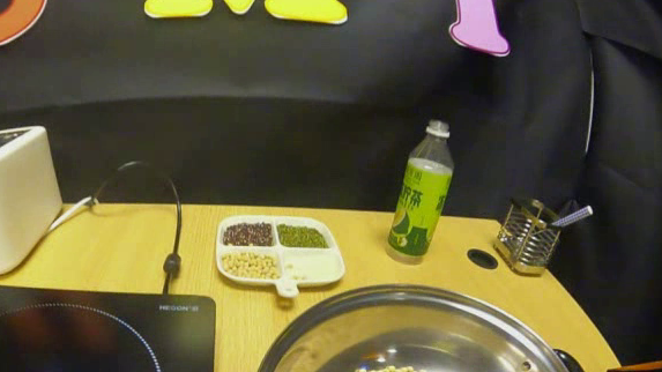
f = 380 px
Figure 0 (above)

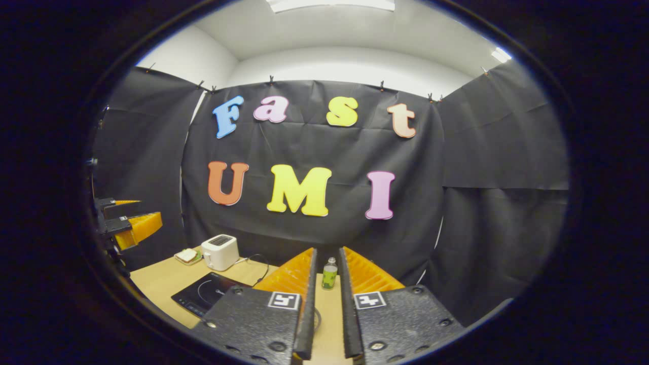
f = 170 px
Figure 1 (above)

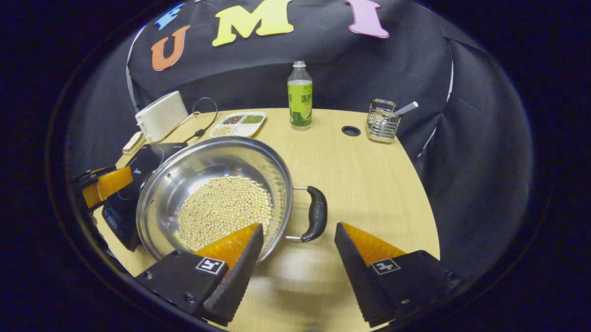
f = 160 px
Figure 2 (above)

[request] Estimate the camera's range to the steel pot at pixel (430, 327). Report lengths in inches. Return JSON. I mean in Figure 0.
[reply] {"estimate_in": 11.9}
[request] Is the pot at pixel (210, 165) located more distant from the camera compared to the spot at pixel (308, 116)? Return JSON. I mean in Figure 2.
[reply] {"estimate": false}
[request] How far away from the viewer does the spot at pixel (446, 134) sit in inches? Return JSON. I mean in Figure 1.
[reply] {"estimate_in": 32.9}
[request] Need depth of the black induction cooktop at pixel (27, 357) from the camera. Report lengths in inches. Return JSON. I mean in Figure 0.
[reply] {"estimate_in": 6.6}
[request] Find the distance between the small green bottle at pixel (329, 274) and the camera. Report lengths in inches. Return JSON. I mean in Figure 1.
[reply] {"estimate_in": 24.0}
